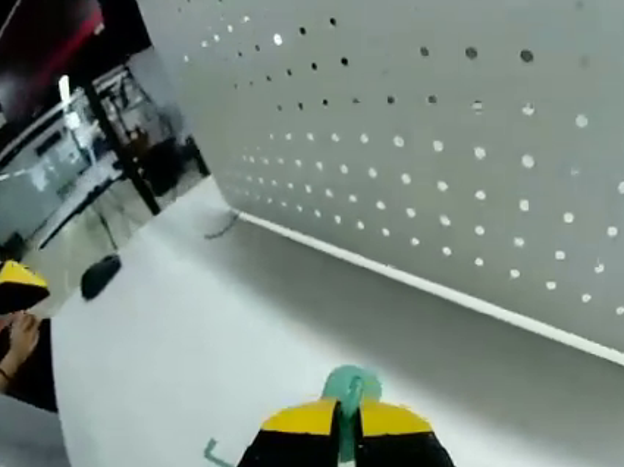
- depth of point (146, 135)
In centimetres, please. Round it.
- 384cm
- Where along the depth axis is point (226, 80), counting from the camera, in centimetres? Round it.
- 25cm
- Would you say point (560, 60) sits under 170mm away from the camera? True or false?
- true
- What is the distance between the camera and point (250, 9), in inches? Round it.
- 7in
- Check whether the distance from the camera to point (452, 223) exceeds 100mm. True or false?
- true
